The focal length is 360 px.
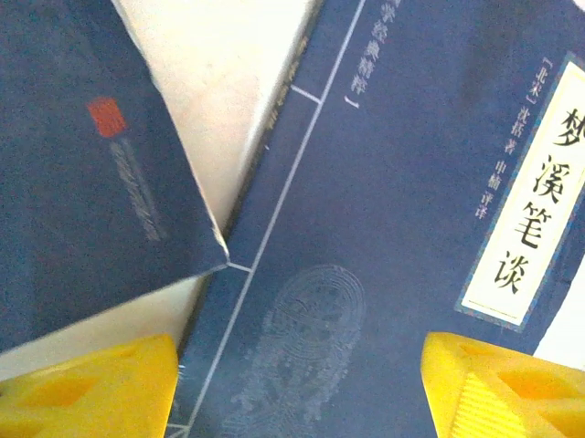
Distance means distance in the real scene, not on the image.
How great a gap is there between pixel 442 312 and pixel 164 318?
92mm

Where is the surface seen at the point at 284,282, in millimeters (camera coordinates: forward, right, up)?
(103, -2, -18)

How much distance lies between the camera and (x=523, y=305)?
0.137m

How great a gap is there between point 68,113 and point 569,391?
0.107 metres

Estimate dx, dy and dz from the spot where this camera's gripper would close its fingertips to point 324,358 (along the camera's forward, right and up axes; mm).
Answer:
(19, 8, -9)

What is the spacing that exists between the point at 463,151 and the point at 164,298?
101 millimetres

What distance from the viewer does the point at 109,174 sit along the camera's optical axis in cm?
7.4

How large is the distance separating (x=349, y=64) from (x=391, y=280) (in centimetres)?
6.6

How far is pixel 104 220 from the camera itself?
7.5 centimetres

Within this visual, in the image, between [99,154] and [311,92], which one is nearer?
[99,154]

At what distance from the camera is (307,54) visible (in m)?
0.093

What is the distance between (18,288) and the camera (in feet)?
0.240

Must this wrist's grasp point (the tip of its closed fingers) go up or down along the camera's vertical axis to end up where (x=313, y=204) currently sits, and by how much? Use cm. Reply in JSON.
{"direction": "up", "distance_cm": 3.9}

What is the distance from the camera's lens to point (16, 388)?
66 mm

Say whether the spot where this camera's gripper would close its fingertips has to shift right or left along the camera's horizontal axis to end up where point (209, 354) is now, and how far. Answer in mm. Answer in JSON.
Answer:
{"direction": "left", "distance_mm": 25}

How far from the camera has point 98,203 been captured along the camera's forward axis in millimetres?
74

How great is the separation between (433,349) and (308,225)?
4.5 centimetres

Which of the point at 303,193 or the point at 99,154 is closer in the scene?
the point at 99,154

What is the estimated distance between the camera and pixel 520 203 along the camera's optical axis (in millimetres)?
126

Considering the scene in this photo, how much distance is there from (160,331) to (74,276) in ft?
0.108

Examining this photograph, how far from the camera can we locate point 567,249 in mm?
137

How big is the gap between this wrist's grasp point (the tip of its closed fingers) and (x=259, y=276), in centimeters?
2.3

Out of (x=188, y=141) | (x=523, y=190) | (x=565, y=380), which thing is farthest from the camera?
(x=523, y=190)

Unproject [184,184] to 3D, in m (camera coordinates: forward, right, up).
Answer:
(0.079, -0.024, 0.007)

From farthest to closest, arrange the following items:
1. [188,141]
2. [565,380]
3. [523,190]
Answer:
[523,190] > [188,141] > [565,380]

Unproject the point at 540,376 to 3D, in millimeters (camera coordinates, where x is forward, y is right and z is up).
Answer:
(70, 49, -31)

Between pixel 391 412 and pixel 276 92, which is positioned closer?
pixel 276 92
